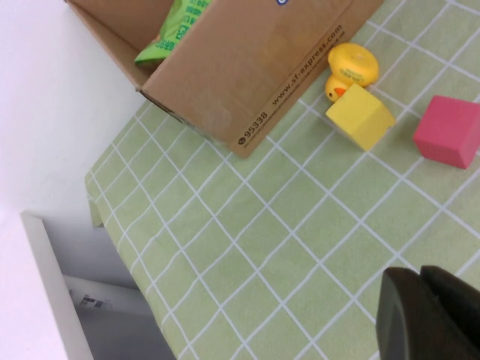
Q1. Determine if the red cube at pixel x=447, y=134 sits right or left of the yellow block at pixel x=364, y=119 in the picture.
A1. Right.

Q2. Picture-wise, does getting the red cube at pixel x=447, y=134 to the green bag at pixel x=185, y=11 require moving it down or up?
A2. Up.

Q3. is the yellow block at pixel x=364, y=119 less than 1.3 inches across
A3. No.

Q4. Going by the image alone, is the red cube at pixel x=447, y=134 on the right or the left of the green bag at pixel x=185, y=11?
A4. Right.

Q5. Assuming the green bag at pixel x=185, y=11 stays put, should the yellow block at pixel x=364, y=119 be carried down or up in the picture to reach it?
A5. Up.

